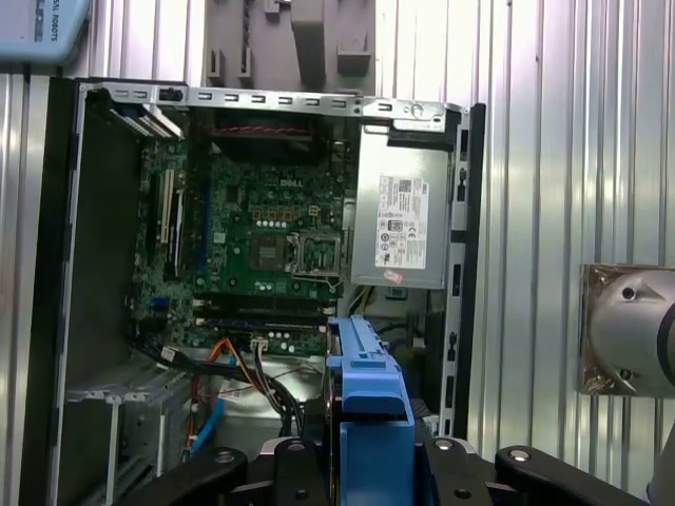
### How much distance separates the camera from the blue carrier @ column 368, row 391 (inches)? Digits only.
4.9

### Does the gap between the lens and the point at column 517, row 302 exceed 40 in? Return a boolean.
False

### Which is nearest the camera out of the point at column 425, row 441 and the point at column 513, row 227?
point at column 425, row 441

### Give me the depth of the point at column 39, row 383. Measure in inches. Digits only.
13.2

